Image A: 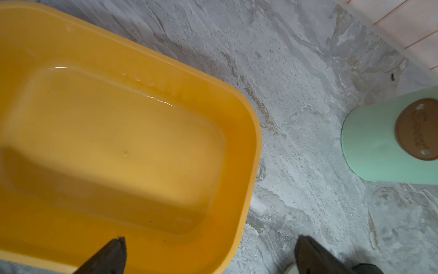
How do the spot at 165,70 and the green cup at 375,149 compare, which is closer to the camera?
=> the spot at 165,70
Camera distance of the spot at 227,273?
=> 20.1cm
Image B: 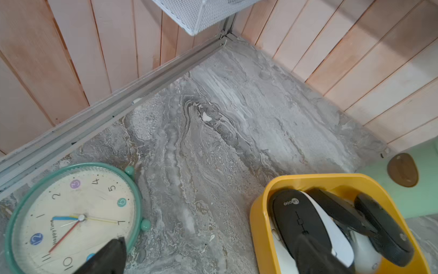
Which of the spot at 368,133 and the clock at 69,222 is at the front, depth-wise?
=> the clock at 69,222
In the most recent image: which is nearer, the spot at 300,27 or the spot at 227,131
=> the spot at 227,131
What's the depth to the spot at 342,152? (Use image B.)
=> 42.3cm
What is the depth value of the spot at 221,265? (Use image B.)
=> 23.9cm
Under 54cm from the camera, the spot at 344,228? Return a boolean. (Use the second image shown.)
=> true
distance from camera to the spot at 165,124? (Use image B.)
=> 31.8cm
